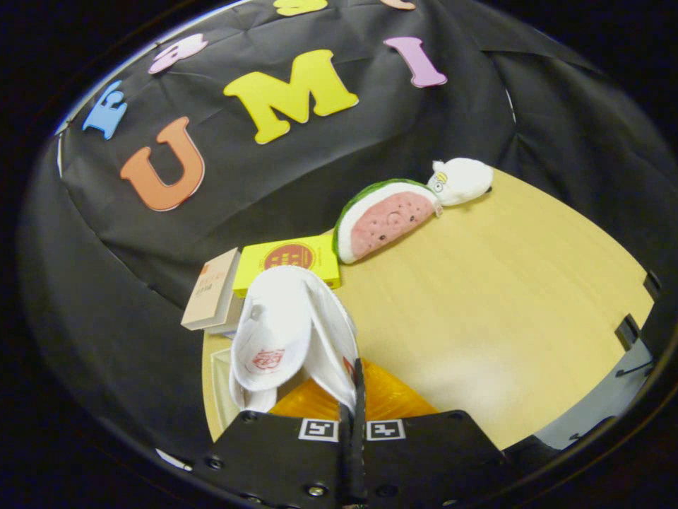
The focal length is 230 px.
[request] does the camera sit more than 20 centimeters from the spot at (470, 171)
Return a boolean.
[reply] True
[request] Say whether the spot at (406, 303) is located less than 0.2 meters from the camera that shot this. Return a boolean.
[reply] False
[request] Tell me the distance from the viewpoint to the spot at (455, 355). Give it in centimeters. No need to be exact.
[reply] Its depth is about 31 centimeters.
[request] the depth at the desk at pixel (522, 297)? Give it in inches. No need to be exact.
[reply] 12 inches.
